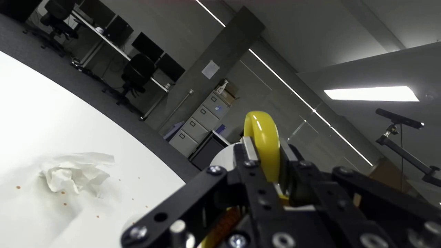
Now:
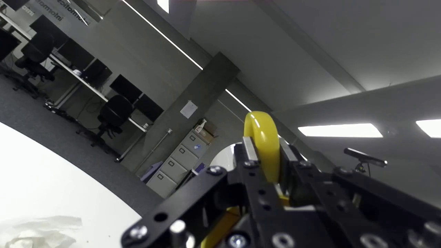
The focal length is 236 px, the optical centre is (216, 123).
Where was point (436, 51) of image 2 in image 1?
out of view
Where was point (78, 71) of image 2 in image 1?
[100, 29]
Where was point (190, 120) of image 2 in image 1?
[211, 80]
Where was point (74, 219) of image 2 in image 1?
[107, 156]
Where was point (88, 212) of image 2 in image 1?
[118, 155]
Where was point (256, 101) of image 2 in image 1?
[280, 61]
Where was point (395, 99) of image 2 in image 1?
[440, 58]
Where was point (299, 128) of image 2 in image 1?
[325, 91]
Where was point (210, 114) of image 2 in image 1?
[232, 75]
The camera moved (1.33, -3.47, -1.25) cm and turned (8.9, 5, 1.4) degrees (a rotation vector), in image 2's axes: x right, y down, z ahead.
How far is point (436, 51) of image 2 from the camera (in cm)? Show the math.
Same point in image 1: out of view, so can't triangulate
Estimated depth ≈ 196.3 cm
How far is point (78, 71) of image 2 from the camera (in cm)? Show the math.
Same point in image 1: (100, 29)
Lens distortion: small
With the camera's turn undone = (100, 29) rotated by (-8.9, -5, -1.4) degrees = (78, 69)
Parallax in y = 69 − 71 = -2 px, too small to triangulate
Estimated depth ≈ 415.6 cm
